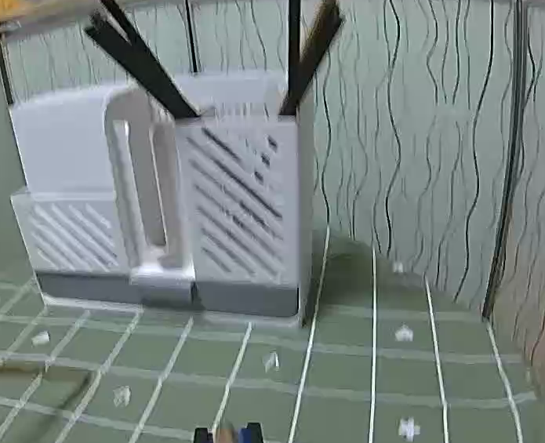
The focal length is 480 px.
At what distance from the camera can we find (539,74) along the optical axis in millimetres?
497

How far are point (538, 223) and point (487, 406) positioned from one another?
1.226ft

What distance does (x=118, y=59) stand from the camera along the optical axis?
10.90 inches

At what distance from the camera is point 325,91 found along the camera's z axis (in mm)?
640

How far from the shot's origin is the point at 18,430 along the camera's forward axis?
27.0 centimetres

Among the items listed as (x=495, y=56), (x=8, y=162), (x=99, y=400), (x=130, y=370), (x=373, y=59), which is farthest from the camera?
(x=8, y=162)

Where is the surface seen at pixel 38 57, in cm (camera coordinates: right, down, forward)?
(-42.4, -33.3, 80.5)

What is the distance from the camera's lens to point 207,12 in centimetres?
65.5

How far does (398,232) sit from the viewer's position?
26.57 inches

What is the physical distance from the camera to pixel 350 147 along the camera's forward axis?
2.164 ft

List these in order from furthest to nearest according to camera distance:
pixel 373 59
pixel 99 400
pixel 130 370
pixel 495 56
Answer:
pixel 373 59, pixel 495 56, pixel 130 370, pixel 99 400

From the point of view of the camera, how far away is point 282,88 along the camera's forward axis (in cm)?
36.9

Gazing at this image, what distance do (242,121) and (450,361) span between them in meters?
0.22

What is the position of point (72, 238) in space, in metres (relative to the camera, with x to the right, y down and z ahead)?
(-0.161, 0.010, 0.369)

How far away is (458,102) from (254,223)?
377mm

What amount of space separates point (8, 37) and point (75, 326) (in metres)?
0.73

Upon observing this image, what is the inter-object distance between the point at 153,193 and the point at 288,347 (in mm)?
151

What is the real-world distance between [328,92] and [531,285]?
0.38 metres

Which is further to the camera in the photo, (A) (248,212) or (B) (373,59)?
(B) (373,59)

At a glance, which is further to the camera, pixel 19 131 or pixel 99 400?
pixel 19 131

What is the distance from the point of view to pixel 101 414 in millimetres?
286

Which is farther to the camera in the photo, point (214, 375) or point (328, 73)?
point (328, 73)

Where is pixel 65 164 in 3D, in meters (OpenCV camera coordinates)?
(-0.163, -0.052, 0.363)
